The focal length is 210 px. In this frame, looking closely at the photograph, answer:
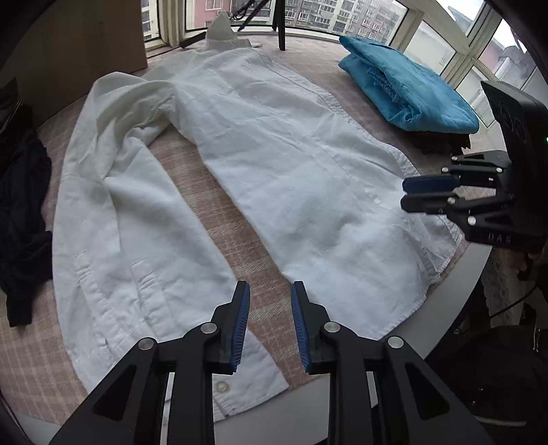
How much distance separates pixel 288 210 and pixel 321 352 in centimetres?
12.8

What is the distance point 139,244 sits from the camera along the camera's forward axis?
163 millimetres

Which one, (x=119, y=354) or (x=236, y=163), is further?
(x=236, y=163)

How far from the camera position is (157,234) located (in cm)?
16.8

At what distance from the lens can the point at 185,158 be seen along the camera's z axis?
0.201 metres

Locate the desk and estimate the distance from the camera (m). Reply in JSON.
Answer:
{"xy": [307, 403], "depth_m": 0.136}

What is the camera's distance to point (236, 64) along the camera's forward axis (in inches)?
10.97

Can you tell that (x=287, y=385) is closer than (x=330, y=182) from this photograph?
Yes

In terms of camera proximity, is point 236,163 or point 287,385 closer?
point 287,385

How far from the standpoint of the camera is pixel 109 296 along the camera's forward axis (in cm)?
14.0

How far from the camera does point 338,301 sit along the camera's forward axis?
0.161 m

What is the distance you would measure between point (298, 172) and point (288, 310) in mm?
126

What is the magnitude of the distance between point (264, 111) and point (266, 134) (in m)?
0.040

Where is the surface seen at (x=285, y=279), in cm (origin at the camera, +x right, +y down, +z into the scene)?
(1.1, 4.1, 17.4)

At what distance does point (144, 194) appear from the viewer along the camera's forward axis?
168 millimetres

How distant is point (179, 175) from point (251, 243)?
10.2 centimetres

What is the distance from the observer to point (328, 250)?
18.0 cm

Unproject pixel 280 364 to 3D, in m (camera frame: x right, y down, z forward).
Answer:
(0.007, 0.109, 0.147)
